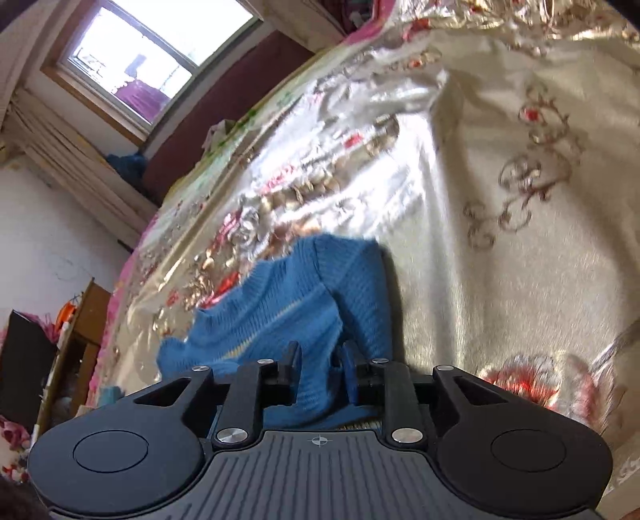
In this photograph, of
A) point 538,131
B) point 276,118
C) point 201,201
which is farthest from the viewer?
point 201,201

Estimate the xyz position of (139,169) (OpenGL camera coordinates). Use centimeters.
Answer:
(-148.4, 87.4, -200.0)

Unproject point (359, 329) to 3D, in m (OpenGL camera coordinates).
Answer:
(0.025, -0.035, -0.194)

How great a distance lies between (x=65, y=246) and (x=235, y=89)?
5.737 feet

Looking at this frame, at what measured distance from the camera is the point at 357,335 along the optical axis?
0.629 ft

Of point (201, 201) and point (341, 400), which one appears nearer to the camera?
point (341, 400)

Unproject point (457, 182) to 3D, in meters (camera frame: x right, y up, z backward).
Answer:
(0.101, 0.070, -0.198)

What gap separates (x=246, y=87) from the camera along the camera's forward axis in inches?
63.93

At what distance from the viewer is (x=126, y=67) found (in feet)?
5.436

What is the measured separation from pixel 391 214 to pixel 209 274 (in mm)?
310

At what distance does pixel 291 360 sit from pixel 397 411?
0.049 m

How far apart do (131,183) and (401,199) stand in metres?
2.471

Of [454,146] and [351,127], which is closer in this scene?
[454,146]

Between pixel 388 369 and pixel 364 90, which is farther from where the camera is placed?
pixel 364 90

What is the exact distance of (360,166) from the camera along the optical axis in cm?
31.1

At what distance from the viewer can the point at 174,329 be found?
0.430m

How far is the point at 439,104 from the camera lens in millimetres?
247

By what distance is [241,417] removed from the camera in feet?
0.206

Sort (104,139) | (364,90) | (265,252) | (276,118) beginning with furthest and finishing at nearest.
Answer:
(104,139) → (276,118) → (364,90) → (265,252)

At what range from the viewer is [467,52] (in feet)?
0.982

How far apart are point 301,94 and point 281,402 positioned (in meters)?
0.819

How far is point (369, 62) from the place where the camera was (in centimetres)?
50.0

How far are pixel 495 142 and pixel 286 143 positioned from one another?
43.0 cm
